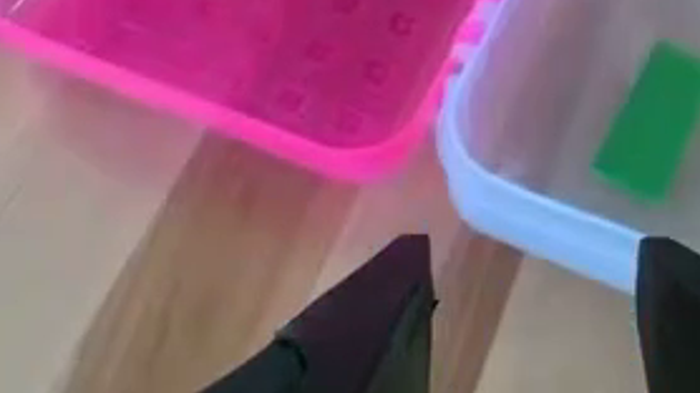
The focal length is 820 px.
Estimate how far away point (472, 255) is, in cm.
19.9
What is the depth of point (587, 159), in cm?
21.2
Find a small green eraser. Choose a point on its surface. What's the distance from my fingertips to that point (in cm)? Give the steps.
Where the fingertips would meet: pixel (550, 279), depth ≈ 11.0 cm
Small green eraser: pixel (650, 132), depth ≈ 20.7 cm
Ahead = object depth - fingertip depth = 20.7 - 11.0 = 9.7 cm
Right of the fingertips ≈ 3.5 cm
Down from the fingertips ≈ -2.0 cm
Distance = √(ahead² + right² + down²) = √(9.7² + 3.5² + (-2.0)²) = 10.5 cm
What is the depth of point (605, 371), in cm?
18.7
